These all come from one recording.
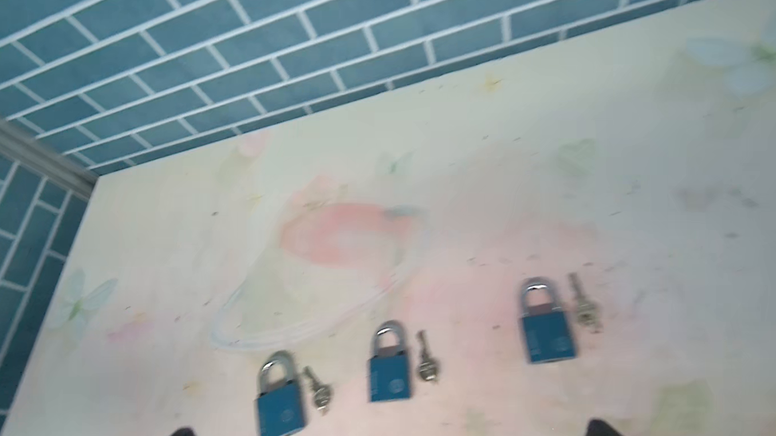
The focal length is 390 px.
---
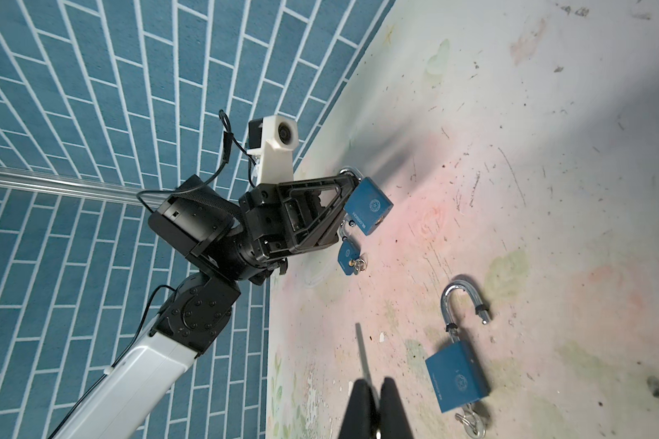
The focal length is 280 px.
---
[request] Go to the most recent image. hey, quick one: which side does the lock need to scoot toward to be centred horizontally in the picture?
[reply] Left.
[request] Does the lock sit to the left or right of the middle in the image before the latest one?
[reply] Right.
